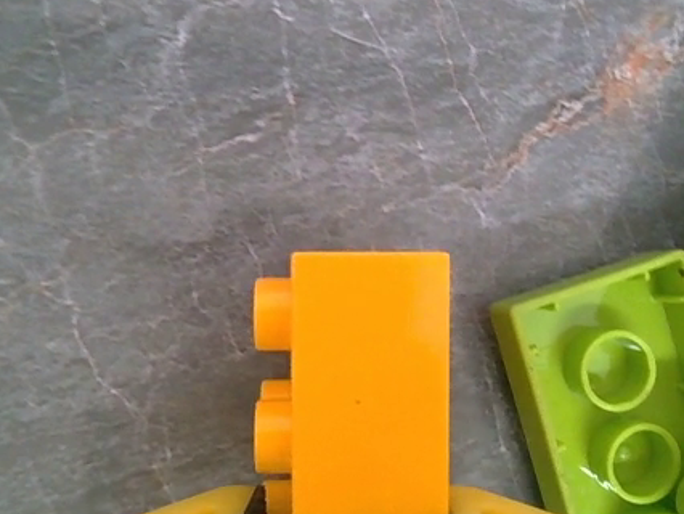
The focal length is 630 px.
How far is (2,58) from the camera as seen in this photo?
0.100m

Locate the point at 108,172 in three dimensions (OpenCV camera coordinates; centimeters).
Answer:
(-3.8, -1.4, 10.2)

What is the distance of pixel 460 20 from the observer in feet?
0.366

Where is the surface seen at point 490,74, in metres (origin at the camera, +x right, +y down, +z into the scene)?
(0.026, -0.032, 0.112)

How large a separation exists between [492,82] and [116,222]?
68 mm

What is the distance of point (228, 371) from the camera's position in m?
0.104

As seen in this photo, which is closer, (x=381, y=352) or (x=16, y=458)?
(x=381, y=352)

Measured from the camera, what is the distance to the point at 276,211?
0.348ft

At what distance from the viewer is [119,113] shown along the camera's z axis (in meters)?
0.103

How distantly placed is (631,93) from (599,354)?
0.159 ft

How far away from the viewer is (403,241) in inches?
4.29

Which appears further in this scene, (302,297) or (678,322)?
(678,322)

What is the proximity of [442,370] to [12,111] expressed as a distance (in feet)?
0.256

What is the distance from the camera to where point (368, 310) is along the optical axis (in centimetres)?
7.6

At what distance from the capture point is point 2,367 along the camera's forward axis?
3.90 inches

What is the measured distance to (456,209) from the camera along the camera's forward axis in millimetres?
111

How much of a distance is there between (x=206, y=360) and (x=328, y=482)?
0.121 feet

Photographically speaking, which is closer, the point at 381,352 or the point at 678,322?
the point at 381,352

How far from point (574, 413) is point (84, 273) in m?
0.083

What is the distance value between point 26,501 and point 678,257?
0.112 meters

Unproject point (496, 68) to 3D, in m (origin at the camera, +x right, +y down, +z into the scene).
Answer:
(0.027, -0.033, 0.112)
